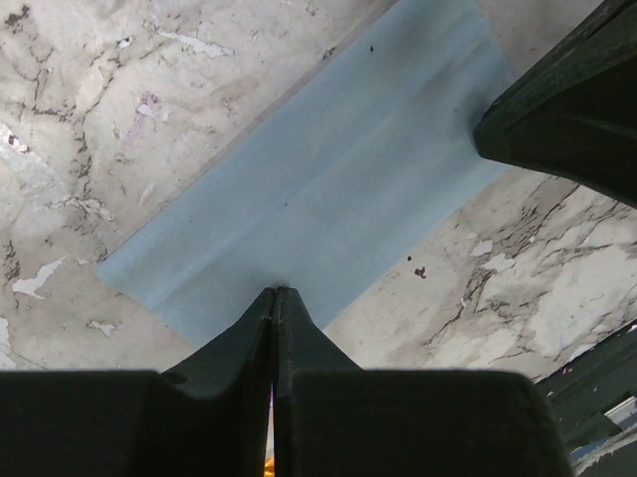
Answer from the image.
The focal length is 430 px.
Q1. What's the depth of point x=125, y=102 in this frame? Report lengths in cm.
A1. 11.7 centimeters.

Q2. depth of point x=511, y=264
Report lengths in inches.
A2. About 6.7 inches from the camera.

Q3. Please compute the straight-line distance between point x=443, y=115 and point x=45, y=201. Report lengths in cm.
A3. Estimated: 12.4 centimeters.

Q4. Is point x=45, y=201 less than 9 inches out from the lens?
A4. Yes

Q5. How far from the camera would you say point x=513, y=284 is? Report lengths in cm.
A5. It's roughly 17.5 centimeters from the lens.

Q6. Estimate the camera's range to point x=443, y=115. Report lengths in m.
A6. The depth is 0.139 meters.

